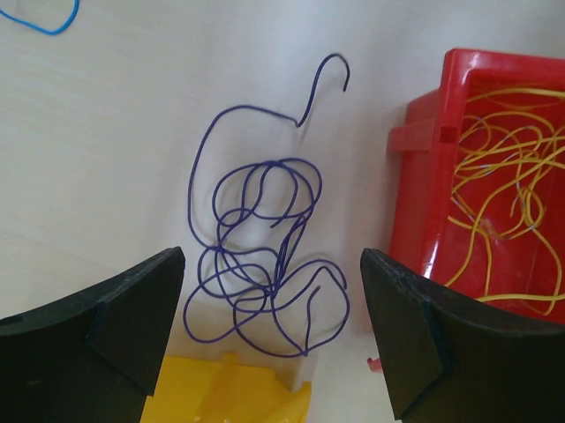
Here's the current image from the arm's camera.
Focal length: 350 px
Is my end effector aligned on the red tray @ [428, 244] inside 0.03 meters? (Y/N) N
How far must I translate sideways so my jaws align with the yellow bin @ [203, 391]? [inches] About 1.7 inches left.
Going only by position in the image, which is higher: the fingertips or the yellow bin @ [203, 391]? The fingertips are higher in the image.
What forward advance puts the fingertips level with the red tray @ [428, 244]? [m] 0.006 meters in the pointing direction.
